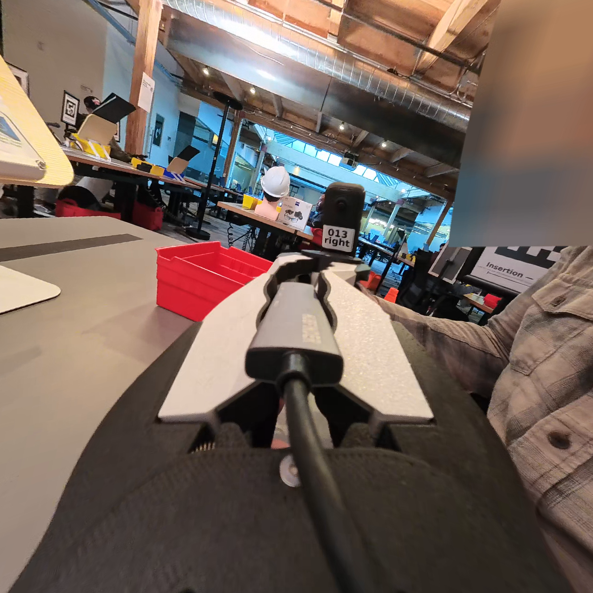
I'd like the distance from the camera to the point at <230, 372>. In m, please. 0.073 metres
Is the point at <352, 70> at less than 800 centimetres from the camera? yes
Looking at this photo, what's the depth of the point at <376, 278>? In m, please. 4.526 metres
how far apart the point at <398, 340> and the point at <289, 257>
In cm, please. 18.3 centimetres
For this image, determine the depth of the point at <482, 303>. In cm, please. 238.1 centimetres
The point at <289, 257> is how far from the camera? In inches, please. 10.0 inches
